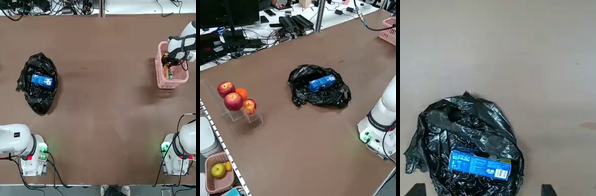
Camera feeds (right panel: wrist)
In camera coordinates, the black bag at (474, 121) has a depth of 51.6 cm.
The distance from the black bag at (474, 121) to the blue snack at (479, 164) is 13.3 cm.
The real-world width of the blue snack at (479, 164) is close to 5.1 cm.
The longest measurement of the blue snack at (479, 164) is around 17.7 cm.
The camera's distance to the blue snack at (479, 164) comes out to 56.3 cm.
